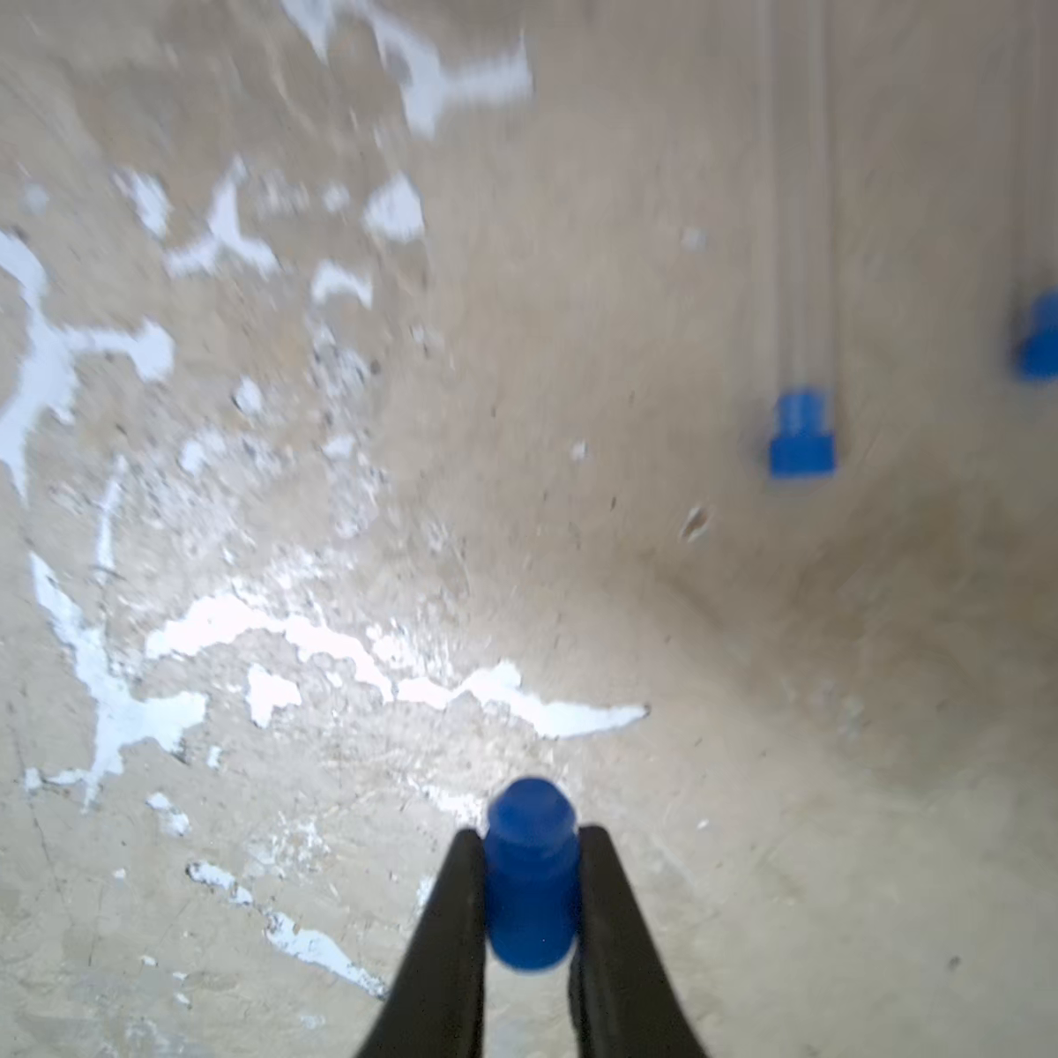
- depth to the stopper seen at <529, 892>: 0.08 meters
